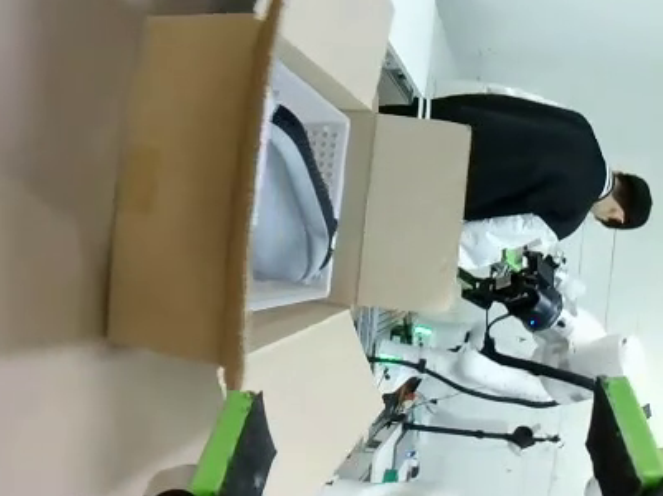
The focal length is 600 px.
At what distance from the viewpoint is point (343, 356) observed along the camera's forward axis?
68.6 centimetres

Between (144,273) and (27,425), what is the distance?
5.57 inches

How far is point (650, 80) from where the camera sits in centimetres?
338.9

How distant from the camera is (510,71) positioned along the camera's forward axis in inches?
144.90

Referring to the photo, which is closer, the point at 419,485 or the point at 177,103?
the point at 177,103

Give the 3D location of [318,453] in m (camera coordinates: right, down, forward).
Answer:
(-0.016, 0.208, 0.580)

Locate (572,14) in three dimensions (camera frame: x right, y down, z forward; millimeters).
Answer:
(1182, -1171, 2645)

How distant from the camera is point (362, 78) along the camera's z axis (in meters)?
0.68

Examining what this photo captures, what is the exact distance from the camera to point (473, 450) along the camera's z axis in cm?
366.1

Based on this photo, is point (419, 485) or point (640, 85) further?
point (640, 85)

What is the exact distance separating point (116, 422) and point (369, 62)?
477 millimetres

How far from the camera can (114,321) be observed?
44.0cm

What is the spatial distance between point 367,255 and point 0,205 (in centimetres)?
50.6

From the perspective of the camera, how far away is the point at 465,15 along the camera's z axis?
290.6cm

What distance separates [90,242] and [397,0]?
1.02 metres

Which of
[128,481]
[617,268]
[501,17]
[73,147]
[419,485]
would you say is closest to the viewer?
[73,147]

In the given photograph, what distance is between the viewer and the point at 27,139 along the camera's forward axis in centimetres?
34.0
